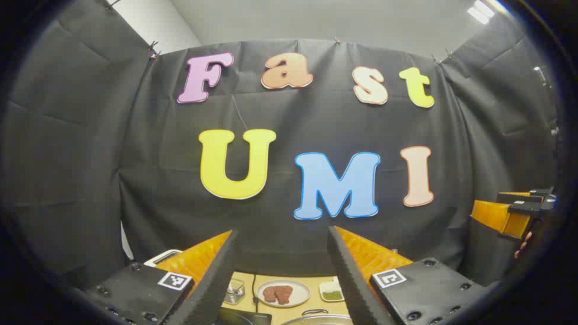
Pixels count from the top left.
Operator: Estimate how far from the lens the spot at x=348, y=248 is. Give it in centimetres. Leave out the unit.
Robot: 11.6
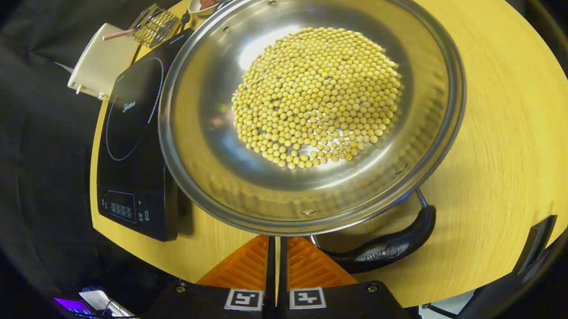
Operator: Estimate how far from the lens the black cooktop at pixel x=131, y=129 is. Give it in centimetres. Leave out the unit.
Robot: 23.8
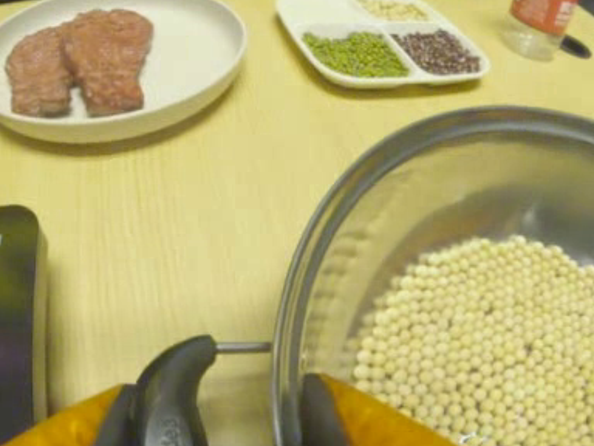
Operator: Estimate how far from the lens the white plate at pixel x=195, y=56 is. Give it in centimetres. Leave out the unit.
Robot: 37.8
